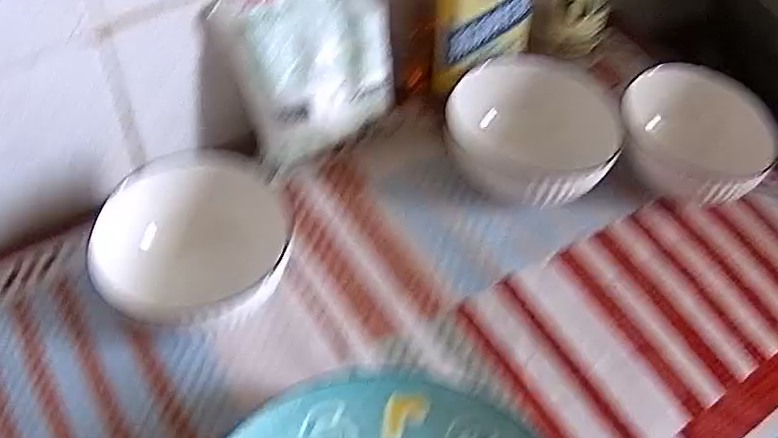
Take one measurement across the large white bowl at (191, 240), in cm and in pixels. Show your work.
Actual size ≈ 12.2 cm
Edges: (89, 268), (286, 207)
Size in pixels = √((286 - 89)² + (268 - 207)²) = 206 px
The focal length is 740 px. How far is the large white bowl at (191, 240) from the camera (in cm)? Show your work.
Distance = focal length × actual size / size in pixels = 740 × 12.2 / 206 = 43.8 cm
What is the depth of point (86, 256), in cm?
47.4
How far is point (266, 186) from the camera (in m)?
0.43
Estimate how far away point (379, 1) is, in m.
0.49
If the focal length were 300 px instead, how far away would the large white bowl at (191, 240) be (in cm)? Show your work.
Distance = focal length × actual size / size in pixels = 300 × 12.2 / 206 = 17.8 cm
